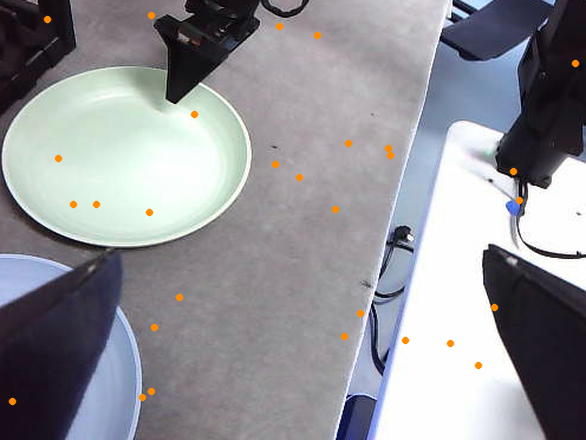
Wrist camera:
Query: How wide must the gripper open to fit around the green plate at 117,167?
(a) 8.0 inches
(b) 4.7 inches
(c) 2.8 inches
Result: (a)
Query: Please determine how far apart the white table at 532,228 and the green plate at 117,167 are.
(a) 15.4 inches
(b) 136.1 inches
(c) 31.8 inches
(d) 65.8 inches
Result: (a)
